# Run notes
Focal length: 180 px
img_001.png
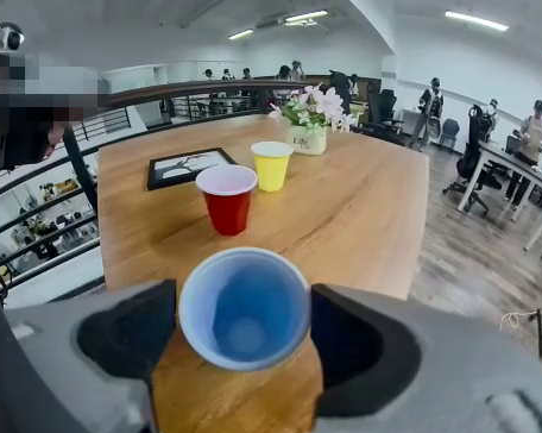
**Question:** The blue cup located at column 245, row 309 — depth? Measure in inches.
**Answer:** 4 inches

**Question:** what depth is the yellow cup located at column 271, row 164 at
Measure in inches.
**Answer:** 11 inches

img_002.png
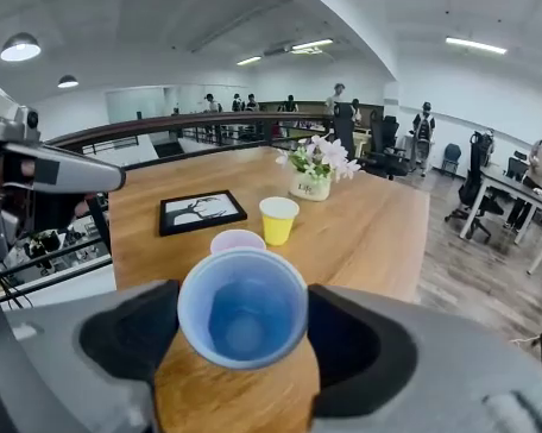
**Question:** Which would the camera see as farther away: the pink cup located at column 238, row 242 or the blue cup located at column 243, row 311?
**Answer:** the pink cup

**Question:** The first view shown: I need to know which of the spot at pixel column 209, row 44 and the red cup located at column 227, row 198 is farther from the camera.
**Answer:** the spot at pixel column 209, row 44

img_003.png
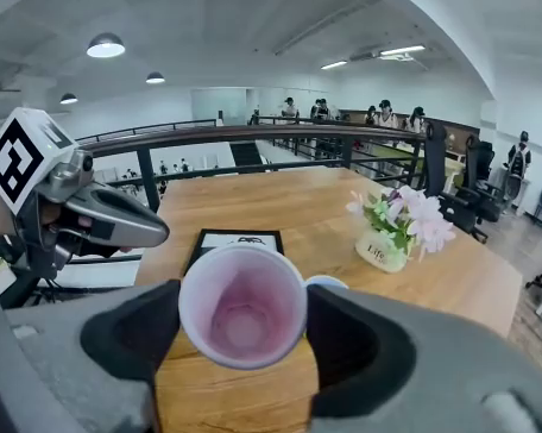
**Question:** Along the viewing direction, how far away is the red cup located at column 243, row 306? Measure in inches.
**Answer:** 5 inches

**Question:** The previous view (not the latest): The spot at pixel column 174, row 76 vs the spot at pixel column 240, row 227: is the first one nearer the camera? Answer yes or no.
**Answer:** no

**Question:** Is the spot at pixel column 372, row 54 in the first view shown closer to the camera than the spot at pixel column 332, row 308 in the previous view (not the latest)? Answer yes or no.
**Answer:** no

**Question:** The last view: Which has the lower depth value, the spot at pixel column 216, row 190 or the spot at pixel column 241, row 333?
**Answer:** the spot at pixel column 241, row 333

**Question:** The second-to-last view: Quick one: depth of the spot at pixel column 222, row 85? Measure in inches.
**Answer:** 200 inches

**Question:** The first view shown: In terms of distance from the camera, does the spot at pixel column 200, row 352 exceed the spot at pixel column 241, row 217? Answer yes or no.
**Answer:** no

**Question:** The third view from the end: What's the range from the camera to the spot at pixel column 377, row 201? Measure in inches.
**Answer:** 13 inches

